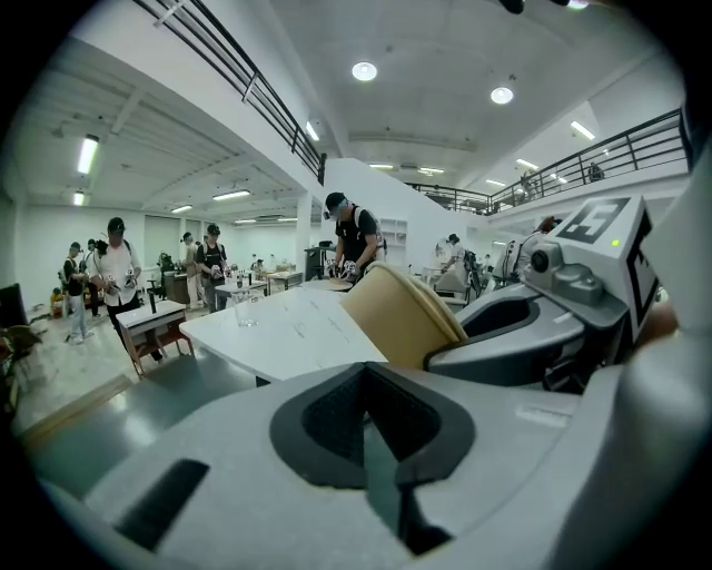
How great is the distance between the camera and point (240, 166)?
2.105 meters

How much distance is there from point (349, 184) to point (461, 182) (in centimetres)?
612.4

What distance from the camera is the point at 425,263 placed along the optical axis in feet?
13.556

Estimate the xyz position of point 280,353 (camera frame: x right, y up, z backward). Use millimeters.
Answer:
(-170, -152, -329)

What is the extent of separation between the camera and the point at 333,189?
4.121 metres

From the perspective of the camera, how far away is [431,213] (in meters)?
3.994

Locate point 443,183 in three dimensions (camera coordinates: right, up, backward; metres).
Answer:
(4.057, 4.865, -6.964)

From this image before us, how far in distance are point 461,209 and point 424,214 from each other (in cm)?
254.2

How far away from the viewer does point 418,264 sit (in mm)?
4137

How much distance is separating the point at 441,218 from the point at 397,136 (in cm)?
409.1

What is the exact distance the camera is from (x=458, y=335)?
0.356 feet

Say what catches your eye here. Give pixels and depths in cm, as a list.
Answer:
- container (395, 318): 11.6 cm

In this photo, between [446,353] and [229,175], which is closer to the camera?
[446,353]

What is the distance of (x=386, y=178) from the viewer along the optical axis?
12.985 feet

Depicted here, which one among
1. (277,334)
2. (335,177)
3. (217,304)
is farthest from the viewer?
(335,177)

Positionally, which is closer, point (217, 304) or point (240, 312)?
point (240, 312)

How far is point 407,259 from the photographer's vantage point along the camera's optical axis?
4140 millimetres

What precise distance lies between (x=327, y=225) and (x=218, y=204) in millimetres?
3620
